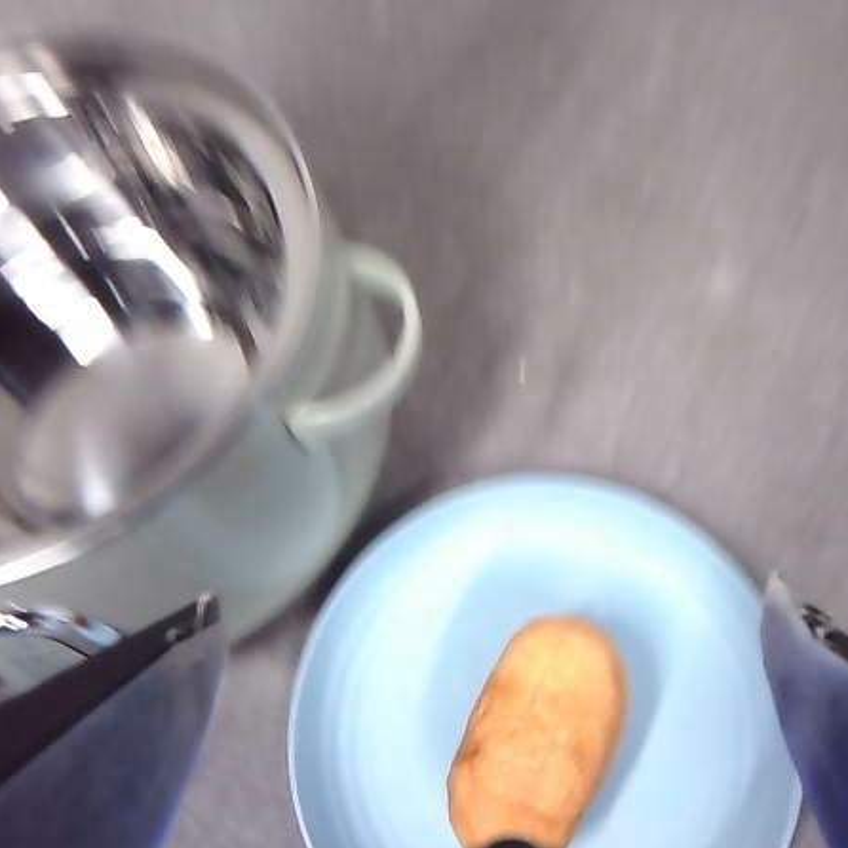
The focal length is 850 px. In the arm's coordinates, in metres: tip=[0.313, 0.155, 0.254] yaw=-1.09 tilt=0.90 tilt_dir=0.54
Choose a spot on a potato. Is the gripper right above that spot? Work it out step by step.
Potato: at (540, 731)
Going straight down, the gripper lands at: (526, 801)
Gap right in the image ≈ 0.006 m
Gap up in the image ≈ 0.022 m
Image right, in the arm's axes = (cos(yaw), sin(yaw)) = (cos(-1.09), sin(-1.09)) = (0.462, -0.887)
Image up, in the arm's axes = (-sin(yaw), cos(yaw)) = (0.887, 0.462)
Move = gap right × image right + gap up × image up = 0.006 × (0.462, -0.887) + 0.022 × (0.887, 0.462) = (0.022, 0.005) m
Target = tip + move = (0.313, 0.155) + (0.022, 0.005) = (0.335, 0.160) m
Length of the move = √(0.022² + 0.005²) = 0.023 m
Lined up (within 0.02 m)? 0.023 ≥ 0.02, so no
